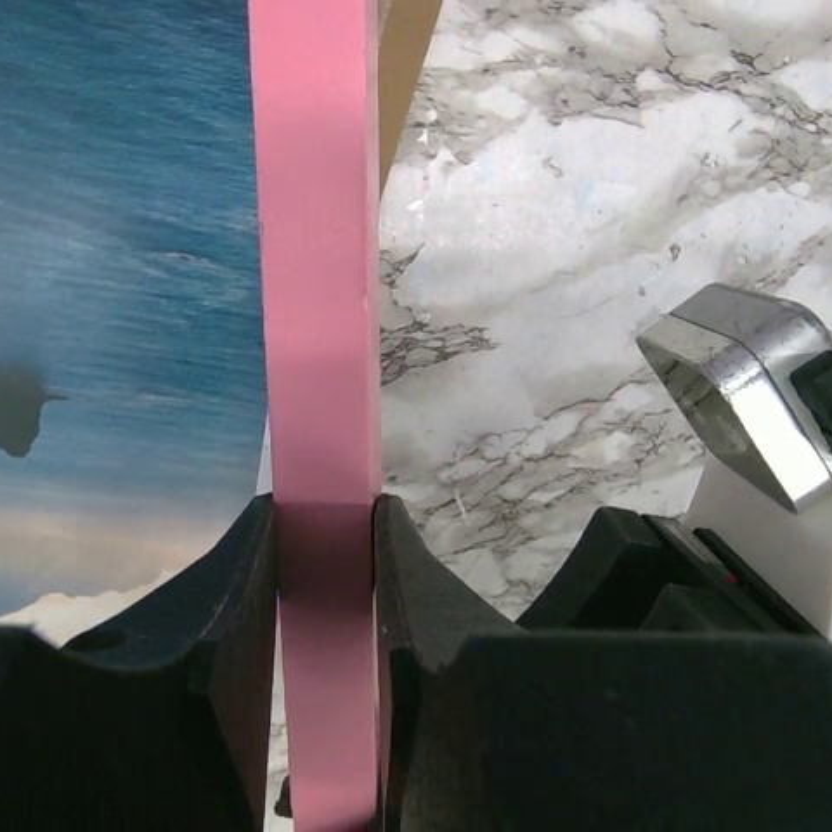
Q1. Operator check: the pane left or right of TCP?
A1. Left.

